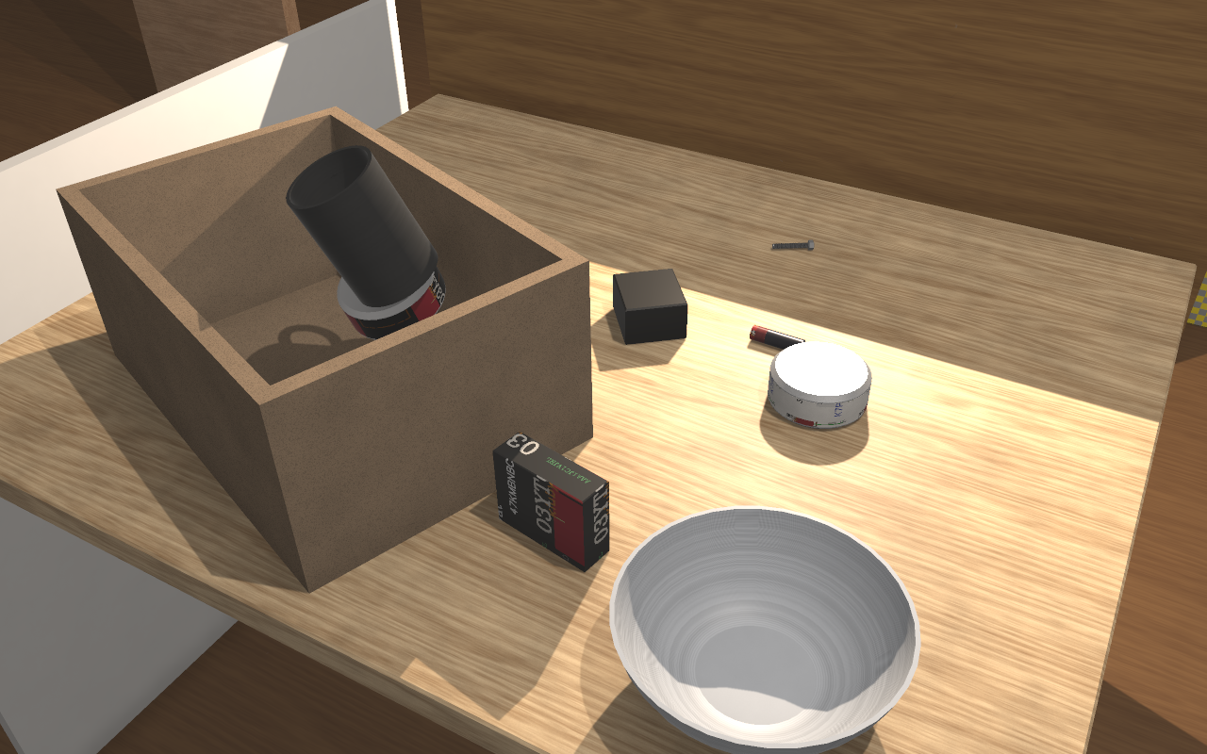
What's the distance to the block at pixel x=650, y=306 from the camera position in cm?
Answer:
96.3 centimetres
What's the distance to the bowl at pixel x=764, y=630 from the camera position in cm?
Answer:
71.1 centimetres
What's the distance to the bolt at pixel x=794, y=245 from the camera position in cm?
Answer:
111.5 centimetres
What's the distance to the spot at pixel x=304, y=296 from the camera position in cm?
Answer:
105.1 centimetres
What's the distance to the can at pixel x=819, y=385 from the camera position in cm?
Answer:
87.4 centimetres
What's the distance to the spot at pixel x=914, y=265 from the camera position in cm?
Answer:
109.1 centimetres
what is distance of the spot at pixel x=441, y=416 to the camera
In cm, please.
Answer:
75.0 centimetres
